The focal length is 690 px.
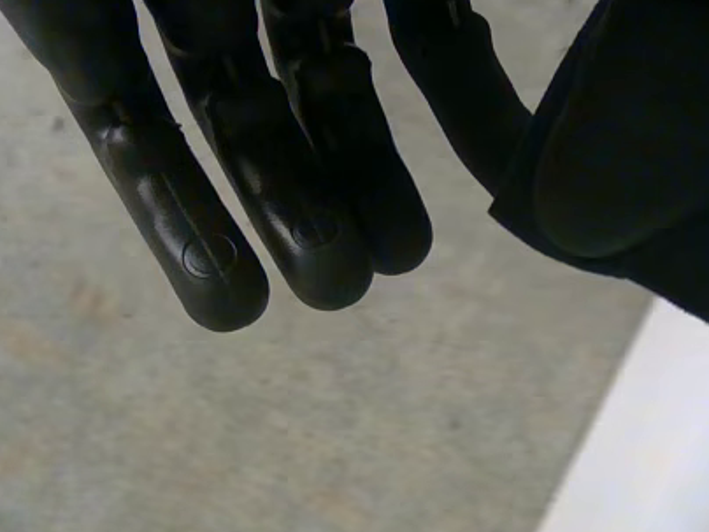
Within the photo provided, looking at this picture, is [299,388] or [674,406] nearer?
[674,406]

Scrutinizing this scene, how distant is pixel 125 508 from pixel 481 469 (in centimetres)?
29.1

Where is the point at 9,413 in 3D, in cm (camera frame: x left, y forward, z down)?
(27.7, 56.5, 12.0)

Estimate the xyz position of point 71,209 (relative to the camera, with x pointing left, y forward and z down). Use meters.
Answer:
(0.225, 0.567, -0.044)

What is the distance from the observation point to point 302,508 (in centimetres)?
54.9

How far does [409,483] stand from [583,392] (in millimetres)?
159

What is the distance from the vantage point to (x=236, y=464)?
21.79 inches

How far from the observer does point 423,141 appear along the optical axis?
554mm

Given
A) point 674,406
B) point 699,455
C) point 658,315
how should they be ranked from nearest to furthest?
point 699,455
point 674,406
point 658,315

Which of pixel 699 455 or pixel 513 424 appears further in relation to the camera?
pixel 513 424

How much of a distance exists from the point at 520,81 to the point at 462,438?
289mm

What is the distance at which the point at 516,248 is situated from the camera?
547mm

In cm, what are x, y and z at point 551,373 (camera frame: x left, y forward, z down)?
(-15.9, 54.2, 8.6)

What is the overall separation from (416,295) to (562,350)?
125 mm

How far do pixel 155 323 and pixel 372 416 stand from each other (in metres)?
0.189

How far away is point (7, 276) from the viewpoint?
0.568 m

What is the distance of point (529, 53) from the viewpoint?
55.2 centimetres

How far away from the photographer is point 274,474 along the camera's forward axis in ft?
1.809

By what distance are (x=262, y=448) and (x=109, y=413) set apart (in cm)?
12.6

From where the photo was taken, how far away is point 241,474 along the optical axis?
21.77 inches

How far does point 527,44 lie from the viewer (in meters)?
0.552

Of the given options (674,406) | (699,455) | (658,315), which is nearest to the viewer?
(699,455)

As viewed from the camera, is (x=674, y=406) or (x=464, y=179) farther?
(x=464, y=179)
